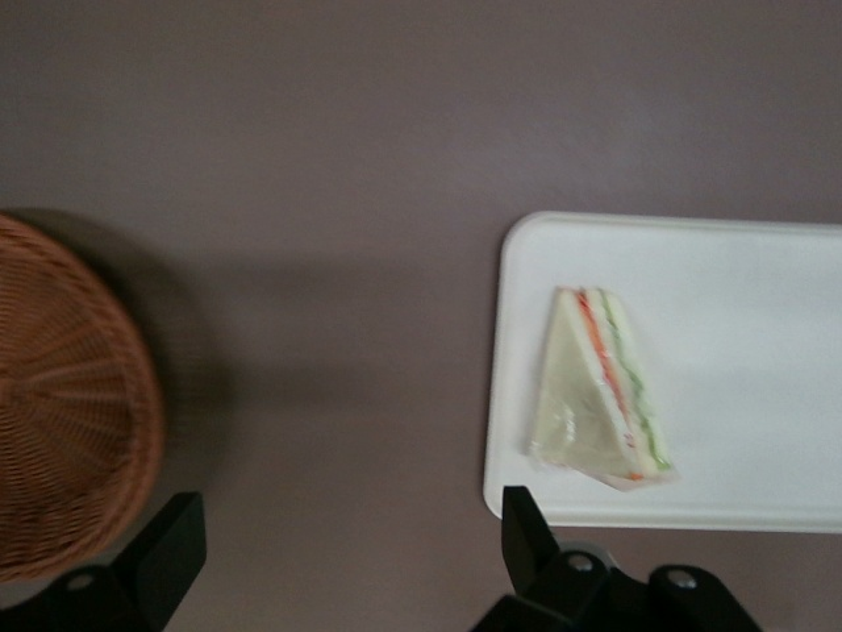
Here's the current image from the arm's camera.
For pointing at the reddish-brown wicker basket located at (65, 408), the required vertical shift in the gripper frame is down.
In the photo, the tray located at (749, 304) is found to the right of the gripper.
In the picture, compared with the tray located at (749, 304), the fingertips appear lower.
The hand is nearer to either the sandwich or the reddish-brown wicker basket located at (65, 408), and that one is the sandwich.
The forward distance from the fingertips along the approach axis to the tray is 26.0 cm.
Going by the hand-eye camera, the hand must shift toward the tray up.
